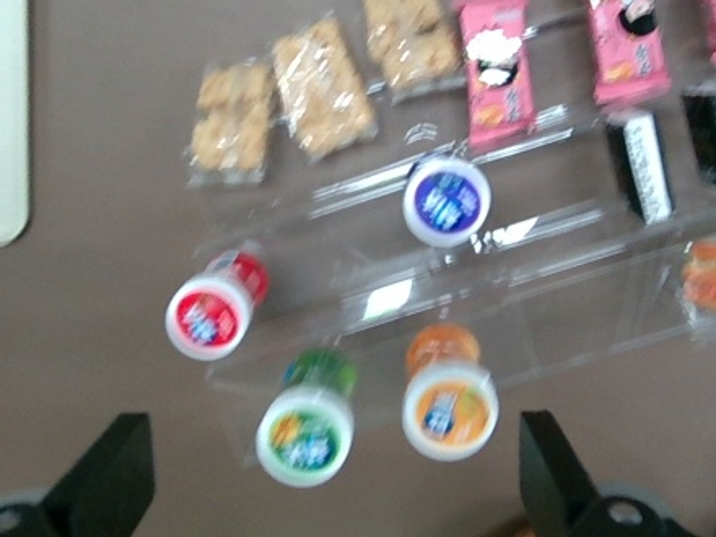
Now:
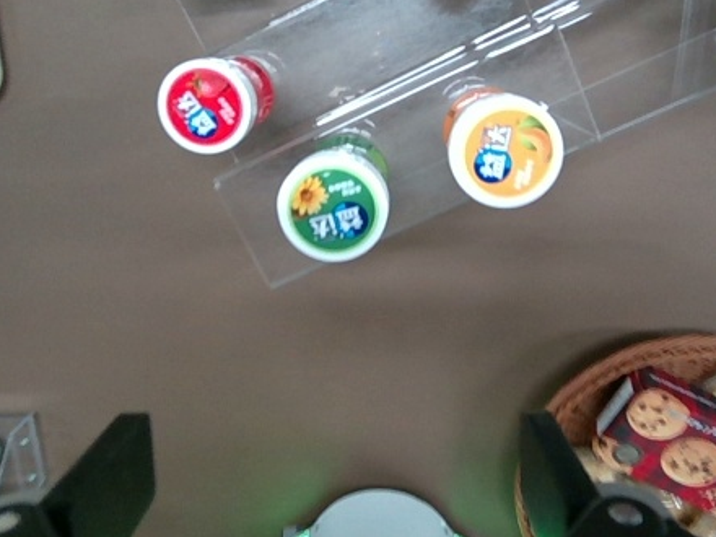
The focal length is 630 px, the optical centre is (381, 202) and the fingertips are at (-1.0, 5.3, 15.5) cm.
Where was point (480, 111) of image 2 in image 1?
[432, 380]
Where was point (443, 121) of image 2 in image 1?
[407, 344]
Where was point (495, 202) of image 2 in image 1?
[437, 454]
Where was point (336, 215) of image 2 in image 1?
[308, 443]
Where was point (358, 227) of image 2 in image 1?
[325, 454]
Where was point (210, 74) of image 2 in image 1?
[214, 295]
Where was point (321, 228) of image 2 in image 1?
[294, 451]
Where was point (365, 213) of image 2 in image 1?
[332, 444]
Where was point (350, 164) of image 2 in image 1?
[324, 406]
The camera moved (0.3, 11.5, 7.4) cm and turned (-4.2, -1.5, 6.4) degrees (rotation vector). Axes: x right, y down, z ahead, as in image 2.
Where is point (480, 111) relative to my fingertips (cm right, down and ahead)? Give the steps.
Match in image 1: (432, 380)
Lens distortion: small
Without the rotation = (432, 380) rotated by (4.2, 1.5, -6.4) degrees = (464, 324)
Parallax in y = 324 - 111 = 213 px
Pixels from centre = 324 - 202 = 122 px
Depth = (focal length * move down - pixels from centre * move ahead) / parallax = (630 * 11.5 - 122 * 7.4) / 213 = (7245 - 902.8) / 213 = 6342.2 / 213 = 29.8 cm
Right of the camera = (x - centre x) * depth / focal length = (480 - 381) * 29.8 / 630 = 4.7 cm
Down from the camera = (y - centre y) * depth / focal length = (111 - 202) * 29.8 / 630 = -4.3 cm
From the fingertips = (right, down, depth) - fingertips = (4.7, -4.3, 29.8) - (-1.0, 5.3, 15.5) = (5.7, -9.6, 14.3) cm
Is that point where the fingertips would close? no
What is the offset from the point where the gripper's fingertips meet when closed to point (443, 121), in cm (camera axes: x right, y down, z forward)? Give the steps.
Match in image 1: (407, 344)
Lens distortion: small
Without the rotation = (407, 344) rotated by (4.2, 1.5, -6.4) degrees = (436, 292)
Parallax in y = 292 - 121 = 171 px
Pixels from centre = 292 - 202 = 90 px
Depth = (focal length * move down - pixels from centre * move ahead) / parallax = (630 * 11.5 - 90 * 7.4) / 171 = (7245 - 666) / 171 = 6579 / 171 = 38.5 cm
Right of the camera = (x - centre x) * depth / focal length = (443 - 381) * 38.5 / 630 = 3.8 cm
Down from the camera = (y - centre y) * depth / focal length = (121 - 202) * 38.5 / 630 = -5.0 cm
From the fingertips = (right, down, depth) - fingertips = (3.8, -5.0, 38.5) - (-1.0, 5.3, 15.5) = (4.8, -10.3, 23.0) cm
Is that point where the fingertips would close? no
